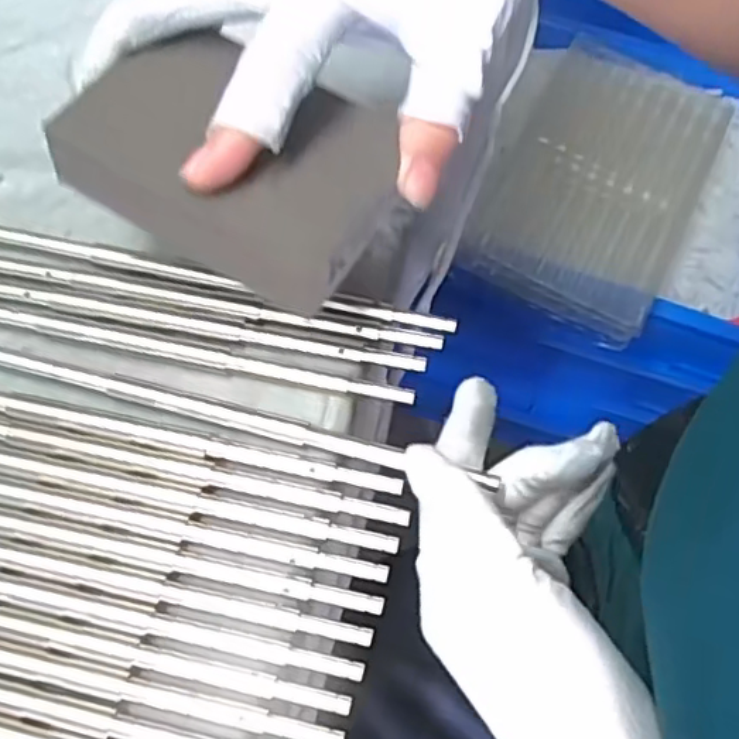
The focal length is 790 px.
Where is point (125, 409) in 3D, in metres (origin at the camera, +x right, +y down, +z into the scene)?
(-0.086, 0.014, 0.287)

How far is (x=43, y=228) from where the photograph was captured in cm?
32.1

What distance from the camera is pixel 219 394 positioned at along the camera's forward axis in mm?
294

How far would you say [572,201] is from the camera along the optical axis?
694mm

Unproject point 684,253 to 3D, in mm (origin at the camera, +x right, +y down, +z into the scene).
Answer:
(290, -106, 717)

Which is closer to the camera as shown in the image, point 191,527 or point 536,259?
point 191,527

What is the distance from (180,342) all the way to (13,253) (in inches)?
3.11

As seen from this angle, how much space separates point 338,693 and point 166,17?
0.220m

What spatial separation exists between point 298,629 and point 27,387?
132mm

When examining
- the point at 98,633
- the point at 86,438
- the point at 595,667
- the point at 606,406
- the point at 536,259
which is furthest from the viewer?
the point at 606,406

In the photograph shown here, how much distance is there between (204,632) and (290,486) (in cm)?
5.4

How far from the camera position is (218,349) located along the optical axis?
0.295 meters

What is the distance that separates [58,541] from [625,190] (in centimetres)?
58.2

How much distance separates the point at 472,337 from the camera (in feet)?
2.770

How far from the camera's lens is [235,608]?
25.7 cm

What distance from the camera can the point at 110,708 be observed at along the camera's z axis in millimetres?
245

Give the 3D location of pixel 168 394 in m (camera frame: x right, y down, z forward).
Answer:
(-0.071, 0.009, 0.289)

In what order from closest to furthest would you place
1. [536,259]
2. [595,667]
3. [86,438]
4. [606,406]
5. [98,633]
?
[595,667]
[98,633]
[86,438]
[536,259]
[606,406]

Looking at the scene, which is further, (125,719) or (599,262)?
(599,262)

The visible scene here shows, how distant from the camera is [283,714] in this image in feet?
0.795

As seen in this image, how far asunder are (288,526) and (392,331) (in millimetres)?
81

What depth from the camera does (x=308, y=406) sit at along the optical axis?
0.293 meters
